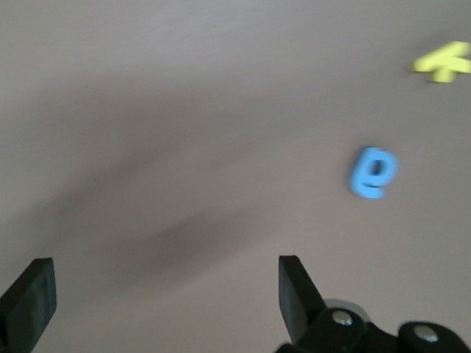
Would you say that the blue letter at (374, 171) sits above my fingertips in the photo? yes
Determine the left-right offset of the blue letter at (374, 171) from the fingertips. right by 13.3 centimetres
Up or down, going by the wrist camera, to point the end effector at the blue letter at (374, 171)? up
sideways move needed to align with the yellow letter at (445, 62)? right by 17.8 centimetres
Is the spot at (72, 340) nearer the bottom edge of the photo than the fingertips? yes
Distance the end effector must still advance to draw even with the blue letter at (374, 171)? 9.1 centimetres
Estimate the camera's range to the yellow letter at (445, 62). 24.7 centimetres
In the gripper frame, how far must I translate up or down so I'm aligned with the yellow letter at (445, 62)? up by 9.0 centimetres
